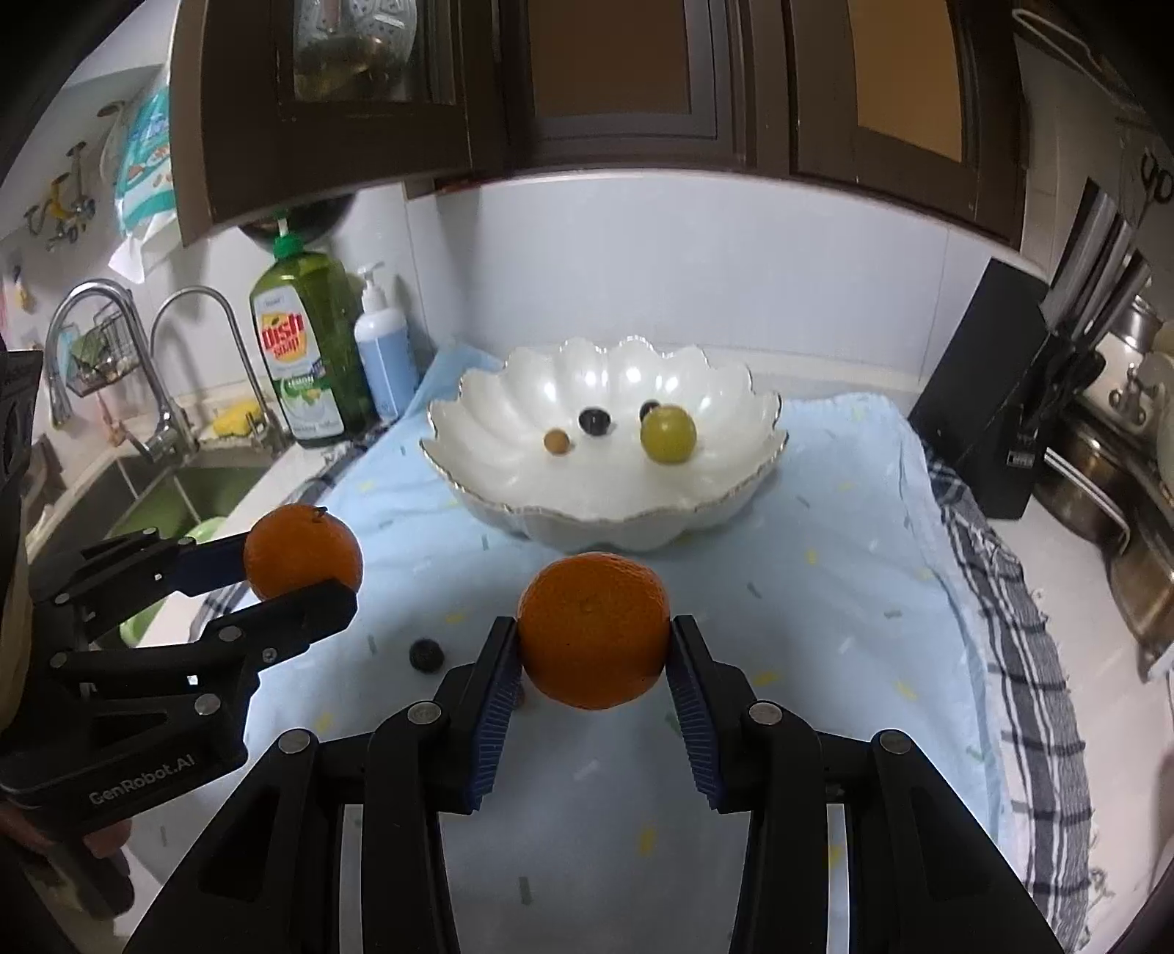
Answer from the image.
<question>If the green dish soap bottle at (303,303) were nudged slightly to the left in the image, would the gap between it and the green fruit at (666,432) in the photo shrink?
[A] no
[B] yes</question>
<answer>A</answer>
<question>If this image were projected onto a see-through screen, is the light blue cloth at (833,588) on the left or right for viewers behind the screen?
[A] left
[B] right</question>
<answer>A</answer>
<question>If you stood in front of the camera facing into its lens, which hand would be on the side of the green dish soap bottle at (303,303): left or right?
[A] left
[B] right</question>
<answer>B</answer>
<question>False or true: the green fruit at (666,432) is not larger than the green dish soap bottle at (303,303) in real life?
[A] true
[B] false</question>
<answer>A</answer>
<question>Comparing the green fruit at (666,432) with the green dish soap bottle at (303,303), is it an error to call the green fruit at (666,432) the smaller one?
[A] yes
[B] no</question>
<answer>B</answer>
